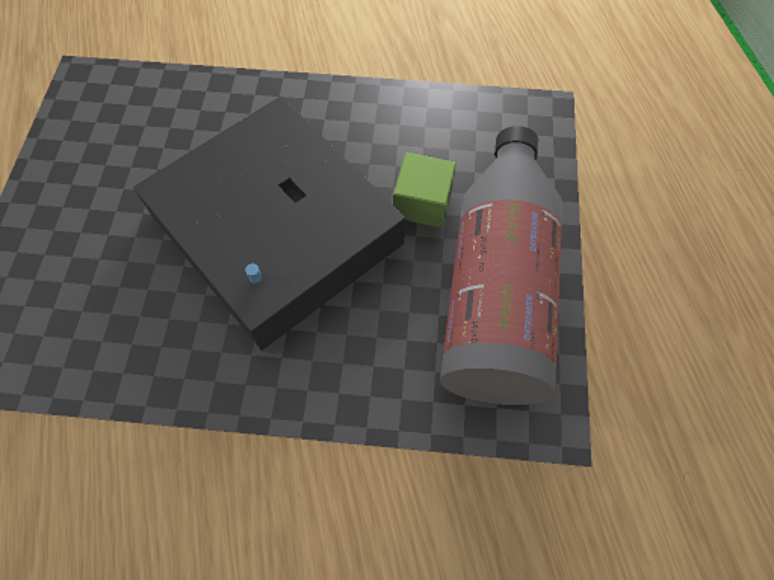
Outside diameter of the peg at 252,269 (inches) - 0.3 inches
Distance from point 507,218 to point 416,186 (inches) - 3.1 inches
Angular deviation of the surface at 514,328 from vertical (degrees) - 85°
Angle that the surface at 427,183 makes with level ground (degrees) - 0°
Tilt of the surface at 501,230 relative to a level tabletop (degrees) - 17°
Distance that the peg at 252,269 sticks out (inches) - 0.4 inches
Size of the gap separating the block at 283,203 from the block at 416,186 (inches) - 0.3 inches
